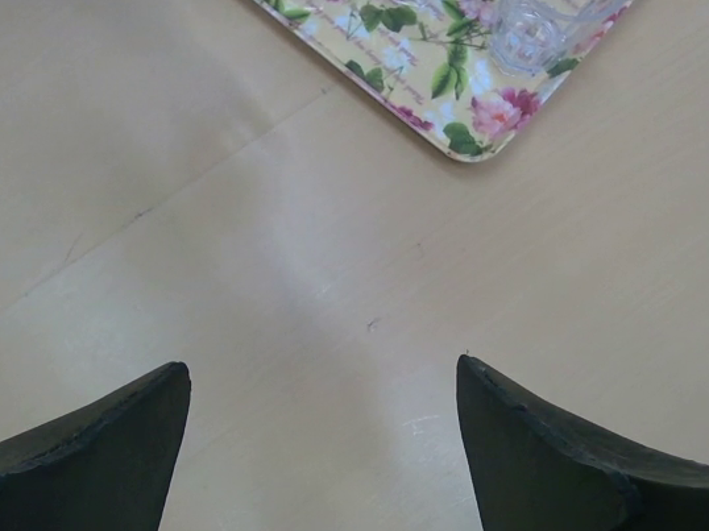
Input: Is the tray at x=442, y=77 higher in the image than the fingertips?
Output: Yes.
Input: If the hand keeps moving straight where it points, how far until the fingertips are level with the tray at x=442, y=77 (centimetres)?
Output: 24.1 cm or so.
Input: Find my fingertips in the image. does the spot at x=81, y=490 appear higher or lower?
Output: The spot at x=81, y=490 is lower in the image.
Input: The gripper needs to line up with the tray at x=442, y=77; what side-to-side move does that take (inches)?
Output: Should be 2.8 in right.
